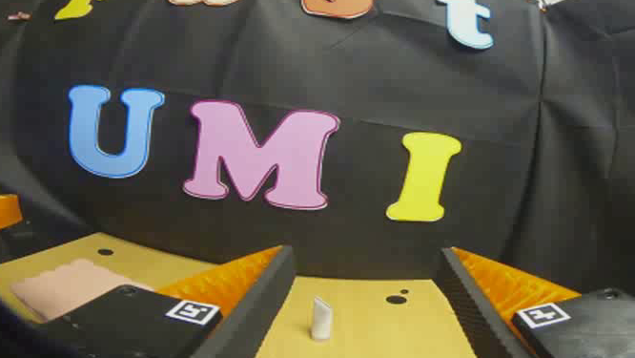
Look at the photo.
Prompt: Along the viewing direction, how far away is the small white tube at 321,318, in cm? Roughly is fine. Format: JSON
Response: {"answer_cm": 59}

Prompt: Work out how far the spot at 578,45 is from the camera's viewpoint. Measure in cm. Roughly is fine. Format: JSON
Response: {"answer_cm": 68}

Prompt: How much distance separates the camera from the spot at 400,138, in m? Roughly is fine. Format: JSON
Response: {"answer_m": 0.81}

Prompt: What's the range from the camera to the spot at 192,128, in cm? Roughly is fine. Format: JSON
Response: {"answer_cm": 79}

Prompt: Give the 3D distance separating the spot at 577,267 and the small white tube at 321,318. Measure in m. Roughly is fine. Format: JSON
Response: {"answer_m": 0.70}

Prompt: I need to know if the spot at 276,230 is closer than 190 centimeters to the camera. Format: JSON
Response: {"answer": true}

